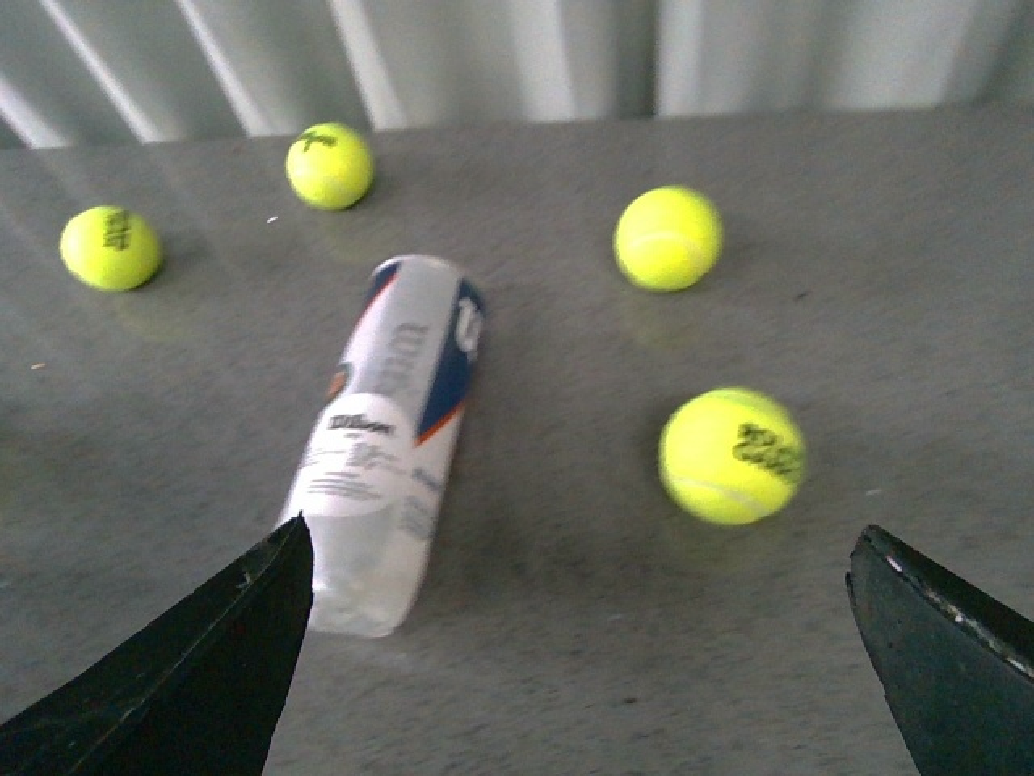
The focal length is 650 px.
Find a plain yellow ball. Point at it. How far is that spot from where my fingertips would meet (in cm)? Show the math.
Where the fingertips would meet: at (568, 540), depth ≈ 10.0 cm
Plain yellow ball: at (328, 162), depth ≈ 52.3 cm
Forward = object depth - fingertip depth = 52.3 - 10.0 = 42.3 cm
Right of the fingertips ≈ -16.2 cm
Down from the fingertips ≈ -21.3 cm
Distance = √(forward² + right² + down²) = √(42.3² + (-16.2)² + (-21.3)²) = 50.1 cm
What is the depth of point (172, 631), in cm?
7.3
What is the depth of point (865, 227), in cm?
45.5
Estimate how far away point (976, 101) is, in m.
0.54
